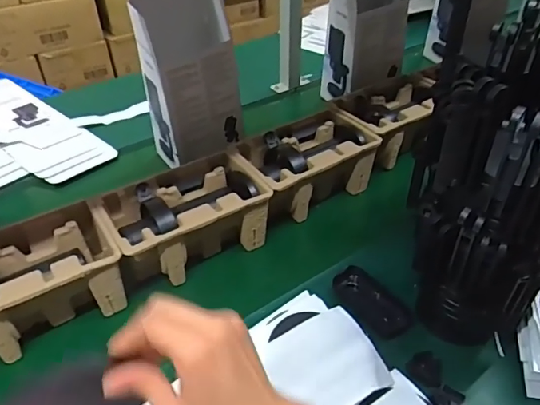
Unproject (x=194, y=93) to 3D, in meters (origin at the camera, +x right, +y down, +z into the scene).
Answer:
(-0.131, -0.188, 0.794)

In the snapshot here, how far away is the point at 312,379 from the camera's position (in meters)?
0.513

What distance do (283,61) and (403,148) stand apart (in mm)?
422

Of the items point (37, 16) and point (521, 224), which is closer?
point (521, 224)

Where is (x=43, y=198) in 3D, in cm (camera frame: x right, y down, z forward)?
(-42.3, -0.7, 85.8)

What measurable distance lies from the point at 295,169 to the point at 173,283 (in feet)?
0.818

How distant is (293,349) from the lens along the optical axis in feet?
1.795

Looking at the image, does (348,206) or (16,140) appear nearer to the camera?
(348,206)

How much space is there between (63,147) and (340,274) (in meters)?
0.645

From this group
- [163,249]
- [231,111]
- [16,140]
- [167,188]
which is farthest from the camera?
[16,140]

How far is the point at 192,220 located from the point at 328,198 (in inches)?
11.40

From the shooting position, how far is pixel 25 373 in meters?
0.592

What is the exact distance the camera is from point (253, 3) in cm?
238.5

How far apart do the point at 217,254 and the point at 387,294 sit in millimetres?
257

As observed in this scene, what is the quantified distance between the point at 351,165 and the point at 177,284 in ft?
1.138

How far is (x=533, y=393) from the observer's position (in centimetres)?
52.4

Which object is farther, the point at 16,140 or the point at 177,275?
the point at 16,140

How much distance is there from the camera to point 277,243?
0.751 metres

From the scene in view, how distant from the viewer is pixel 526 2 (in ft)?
1.487

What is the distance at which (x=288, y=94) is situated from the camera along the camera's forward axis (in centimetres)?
116.6

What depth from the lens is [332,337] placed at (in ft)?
1.757

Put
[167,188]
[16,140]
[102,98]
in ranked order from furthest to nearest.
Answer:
[102,98]
[16,140]
[167,188]

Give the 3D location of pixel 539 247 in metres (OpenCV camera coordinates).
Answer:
(0.249, 0.041, 0.426)
